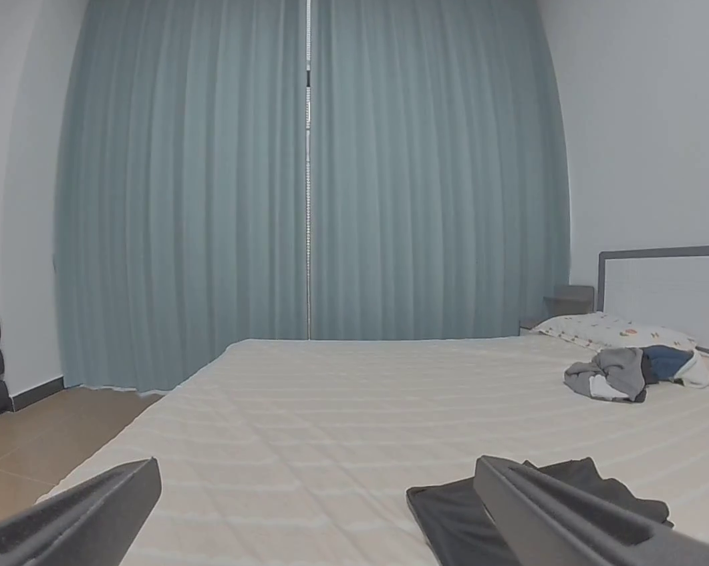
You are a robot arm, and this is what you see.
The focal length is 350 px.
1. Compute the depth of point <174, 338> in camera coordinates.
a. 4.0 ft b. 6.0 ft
b
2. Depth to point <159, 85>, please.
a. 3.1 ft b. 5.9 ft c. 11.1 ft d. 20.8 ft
b
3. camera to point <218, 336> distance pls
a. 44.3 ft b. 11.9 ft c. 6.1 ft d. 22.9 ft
c
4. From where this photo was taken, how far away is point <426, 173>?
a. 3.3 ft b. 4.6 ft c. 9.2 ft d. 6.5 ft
d
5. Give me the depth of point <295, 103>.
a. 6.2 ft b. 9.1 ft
a
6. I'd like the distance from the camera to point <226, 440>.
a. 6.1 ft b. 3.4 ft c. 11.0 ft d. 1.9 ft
d
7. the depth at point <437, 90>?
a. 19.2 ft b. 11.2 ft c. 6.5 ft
c
